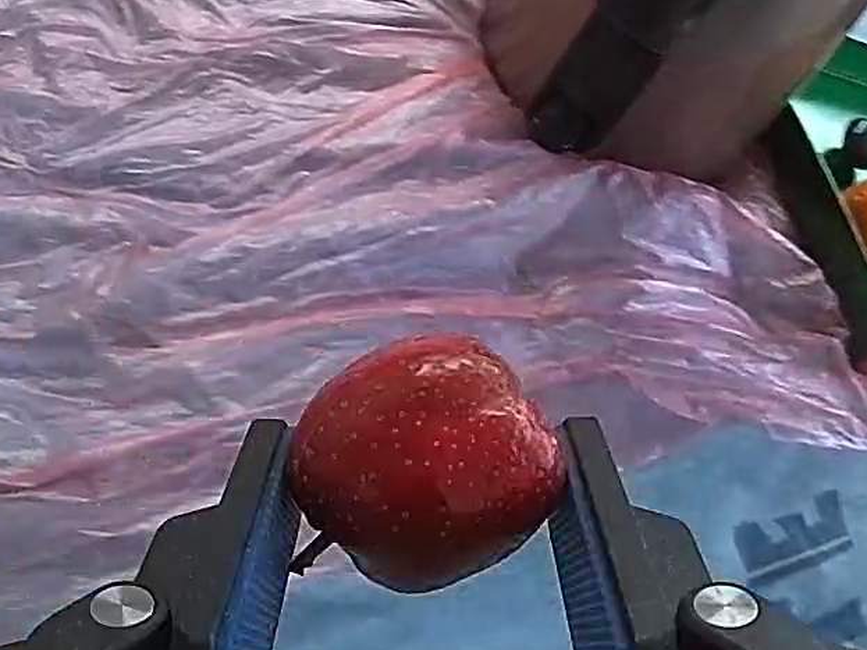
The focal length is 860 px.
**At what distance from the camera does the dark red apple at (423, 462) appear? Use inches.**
3.9in

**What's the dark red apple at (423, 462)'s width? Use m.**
0.032m

